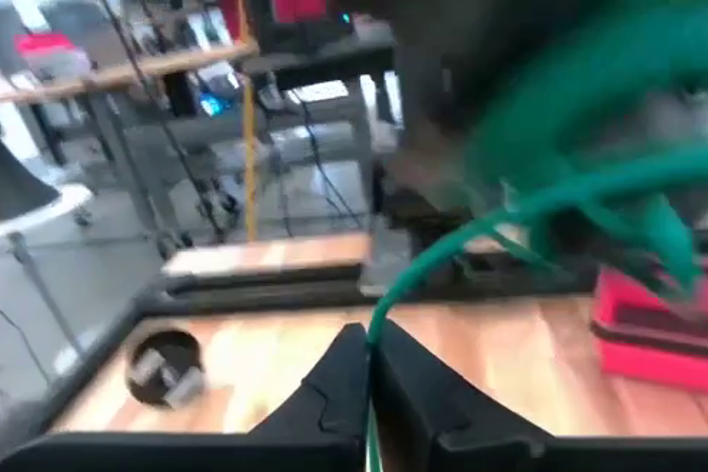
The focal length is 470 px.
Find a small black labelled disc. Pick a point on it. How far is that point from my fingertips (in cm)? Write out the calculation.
Where the fingertips would meet: pixel (372, 343), depth ≈ 11.0 cm
Small black labelled disc: pixel (165, 378), depth ≈ 41.6 cm
Ahead = object depth − fingertip depth = 41.6 − 11.0 = 30.6 cm
Right of the fingertips ≈ -15.8 cm
Down from the fingertips ≈ 8.6 cm
Distance = √(ahead² + right² + down²) = √(30.6² + (-15.8)² + 8.6²) = 35.5 cm
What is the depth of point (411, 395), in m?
0.069
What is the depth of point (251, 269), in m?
0.623
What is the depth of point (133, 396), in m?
0.414
